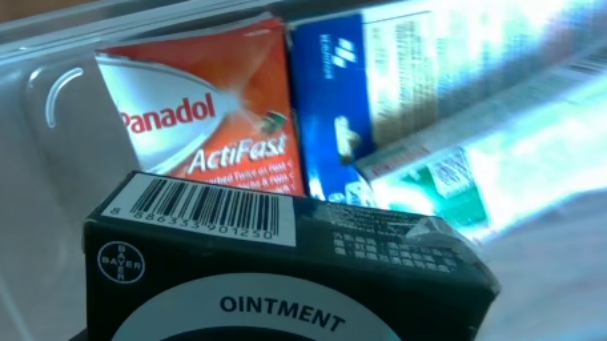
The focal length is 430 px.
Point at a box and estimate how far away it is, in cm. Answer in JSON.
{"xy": [285, 309], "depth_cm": 6.3}
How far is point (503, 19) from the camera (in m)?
0.17
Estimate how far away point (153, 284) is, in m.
0.06
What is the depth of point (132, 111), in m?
0.16
